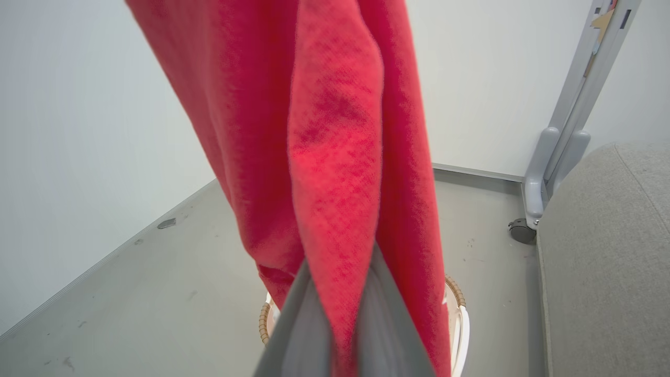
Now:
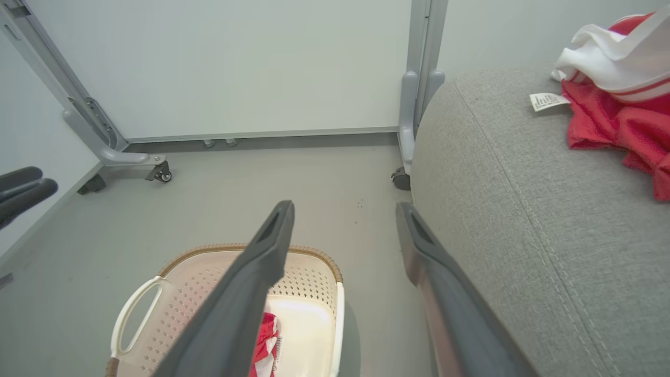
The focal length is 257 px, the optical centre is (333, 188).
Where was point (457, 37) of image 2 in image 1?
[614, 103]
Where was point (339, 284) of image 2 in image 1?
[462, 307]
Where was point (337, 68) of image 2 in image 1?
[475, 112]
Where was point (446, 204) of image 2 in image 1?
[597, 262]
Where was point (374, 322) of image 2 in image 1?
[474, 361]
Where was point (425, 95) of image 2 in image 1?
[563, 152]
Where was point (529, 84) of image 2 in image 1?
out of view
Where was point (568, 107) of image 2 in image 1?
out of view
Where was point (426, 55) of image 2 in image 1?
[574, 114]
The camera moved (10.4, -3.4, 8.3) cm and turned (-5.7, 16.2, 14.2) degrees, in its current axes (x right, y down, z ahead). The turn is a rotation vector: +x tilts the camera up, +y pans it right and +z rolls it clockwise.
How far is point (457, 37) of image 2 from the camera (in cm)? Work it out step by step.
Match in image 1: (614, 103)
Lens distortion: too large to triangulate
Estimated depth ~ 59.9 cm
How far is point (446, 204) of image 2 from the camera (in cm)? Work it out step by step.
Match in image 1: (597, 262)
Lens distortion: too large to triangulate
Estimated depth ~ 30.9 cm
